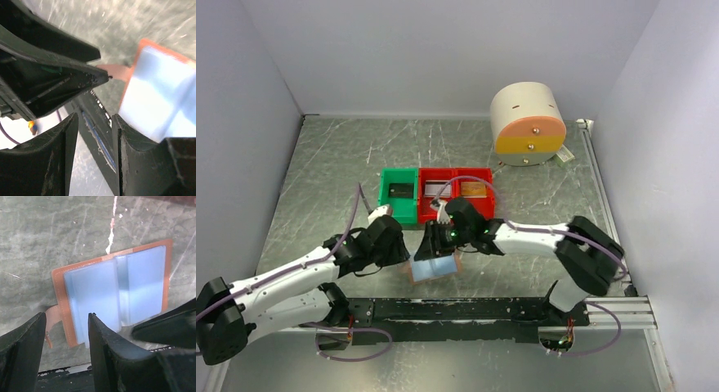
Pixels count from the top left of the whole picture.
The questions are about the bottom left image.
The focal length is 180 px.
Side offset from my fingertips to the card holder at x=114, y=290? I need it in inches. Right: 2 inches
